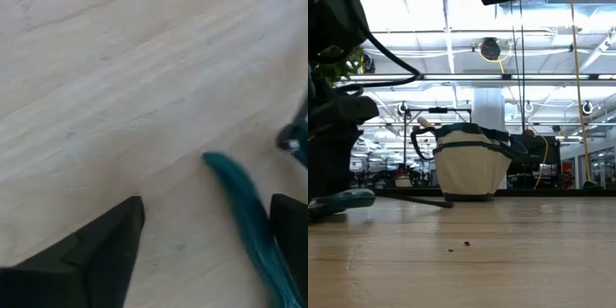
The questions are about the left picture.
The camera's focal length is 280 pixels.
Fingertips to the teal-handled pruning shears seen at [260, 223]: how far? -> Approximately 1.0 inches.
